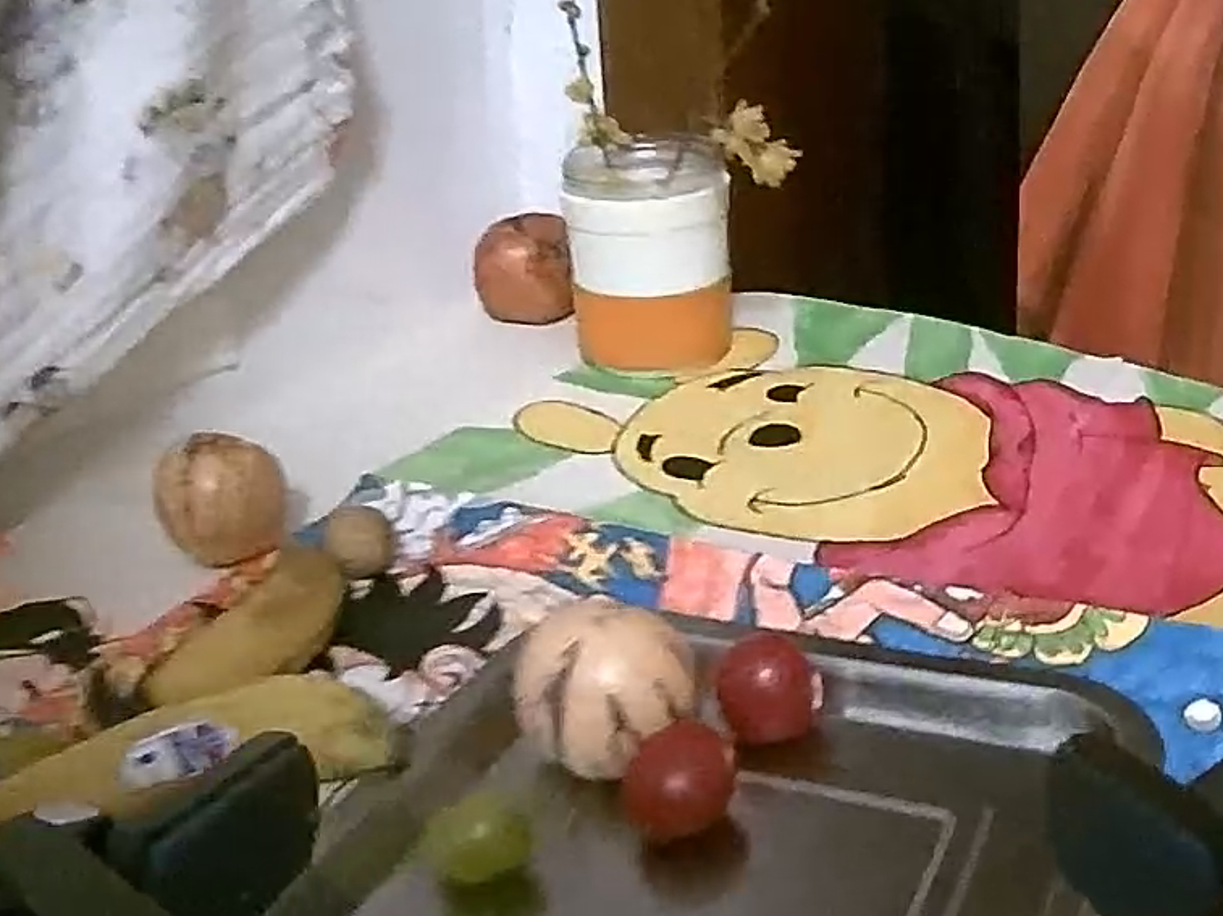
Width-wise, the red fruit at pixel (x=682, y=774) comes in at 3.2 centimetres.
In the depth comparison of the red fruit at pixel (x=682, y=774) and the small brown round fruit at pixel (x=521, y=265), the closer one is the red fruit.
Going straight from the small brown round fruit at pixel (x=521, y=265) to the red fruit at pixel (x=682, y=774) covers 38.9 centimetres.
